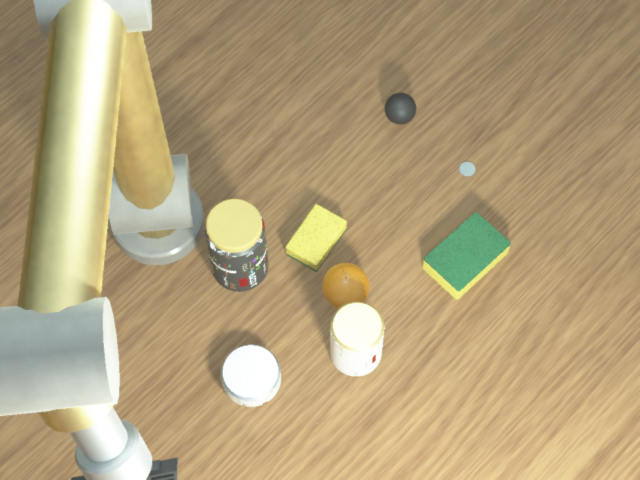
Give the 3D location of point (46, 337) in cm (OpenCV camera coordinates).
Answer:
(-26.1, 9.3, 124.3)

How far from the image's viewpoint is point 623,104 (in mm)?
2064

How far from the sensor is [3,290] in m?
1.933

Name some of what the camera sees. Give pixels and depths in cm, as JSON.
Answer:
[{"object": "can", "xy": [250, 375], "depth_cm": 183.8}, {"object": "ball", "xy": [400, 108], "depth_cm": 200.9}]

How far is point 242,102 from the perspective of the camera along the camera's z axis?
2.069 m

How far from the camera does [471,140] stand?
203.7 cm

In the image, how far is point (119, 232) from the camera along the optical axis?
1.875 metres

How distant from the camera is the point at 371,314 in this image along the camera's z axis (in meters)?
1.796

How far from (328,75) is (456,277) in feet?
1.358

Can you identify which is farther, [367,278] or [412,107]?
[412,107]

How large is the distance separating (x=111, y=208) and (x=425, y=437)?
547 mm

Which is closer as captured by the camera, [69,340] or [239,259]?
[69,340]

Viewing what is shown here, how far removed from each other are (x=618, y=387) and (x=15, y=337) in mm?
956

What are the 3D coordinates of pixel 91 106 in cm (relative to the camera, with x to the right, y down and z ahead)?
(-23.4, -13.7, 133.5)

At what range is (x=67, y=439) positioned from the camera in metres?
1.836

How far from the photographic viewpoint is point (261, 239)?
1821 millimetres

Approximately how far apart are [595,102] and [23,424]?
100.5 cm

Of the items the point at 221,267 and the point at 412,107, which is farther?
the point at 412,107
